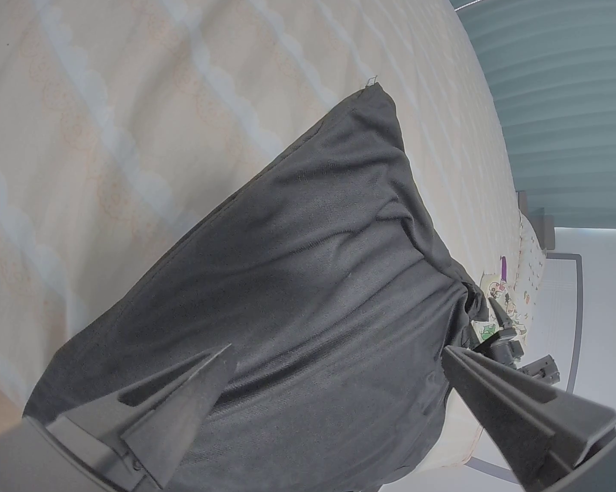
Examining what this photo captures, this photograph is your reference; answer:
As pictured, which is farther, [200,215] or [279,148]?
[279,148]

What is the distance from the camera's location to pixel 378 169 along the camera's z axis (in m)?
0.191

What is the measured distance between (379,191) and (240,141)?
125 mm

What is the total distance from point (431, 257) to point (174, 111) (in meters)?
0.290

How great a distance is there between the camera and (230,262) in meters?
0.130

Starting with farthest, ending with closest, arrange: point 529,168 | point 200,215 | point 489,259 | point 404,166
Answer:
point 529,168
point 489,259
point 404,166
point 200,215

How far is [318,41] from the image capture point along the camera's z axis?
0.517 feet

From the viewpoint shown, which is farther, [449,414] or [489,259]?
[489,259]

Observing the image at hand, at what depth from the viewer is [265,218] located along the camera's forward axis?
14.0 cm

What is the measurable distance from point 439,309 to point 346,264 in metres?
0.216

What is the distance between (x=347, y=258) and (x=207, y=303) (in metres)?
0.111

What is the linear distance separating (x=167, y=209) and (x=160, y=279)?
0.038 metres

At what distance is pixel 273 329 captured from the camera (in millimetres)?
147

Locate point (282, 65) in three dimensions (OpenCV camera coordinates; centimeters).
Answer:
(-2.4, -13.7, 14.2)

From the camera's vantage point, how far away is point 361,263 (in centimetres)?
19.3

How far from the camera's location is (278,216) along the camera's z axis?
0.476 ft

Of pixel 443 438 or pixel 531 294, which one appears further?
pixel 531 294

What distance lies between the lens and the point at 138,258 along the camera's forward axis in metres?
0.105

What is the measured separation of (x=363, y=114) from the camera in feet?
0.579

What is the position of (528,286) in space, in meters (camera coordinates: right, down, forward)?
(1.116, 0.215, 0.805)

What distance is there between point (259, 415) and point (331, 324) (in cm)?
8.9

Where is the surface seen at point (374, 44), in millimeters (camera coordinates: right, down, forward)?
(72, -242, 201)

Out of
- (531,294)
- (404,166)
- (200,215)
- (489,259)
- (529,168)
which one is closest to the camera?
(200,215)
